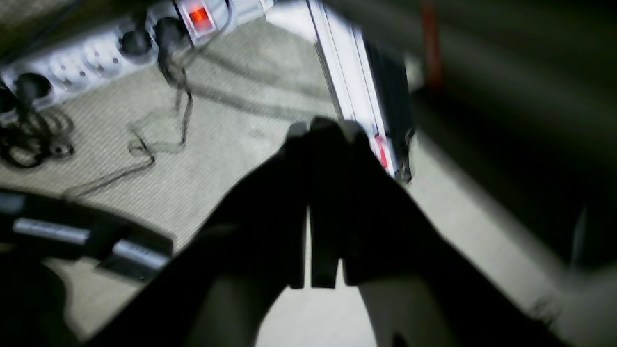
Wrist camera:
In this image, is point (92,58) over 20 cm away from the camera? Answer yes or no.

Yes.

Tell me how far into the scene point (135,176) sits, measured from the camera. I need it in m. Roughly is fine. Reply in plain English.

Seen from the camera, point (135,176) lies at a depth of 0.49 m.

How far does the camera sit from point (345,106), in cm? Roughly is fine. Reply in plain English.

Relative to the camera, point (345,106) sits at a depth of 47 cm.

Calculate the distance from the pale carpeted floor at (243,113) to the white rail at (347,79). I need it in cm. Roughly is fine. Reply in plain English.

Straight-line distance, the pale carpeted floor at (243,113) to the white rail at (347,79): 13 cm.

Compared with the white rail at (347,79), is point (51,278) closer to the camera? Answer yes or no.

No.

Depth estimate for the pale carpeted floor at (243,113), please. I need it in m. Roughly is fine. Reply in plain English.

Looking through the camera, the pale carpeted floor at (243,113) is about 0.46 m away.

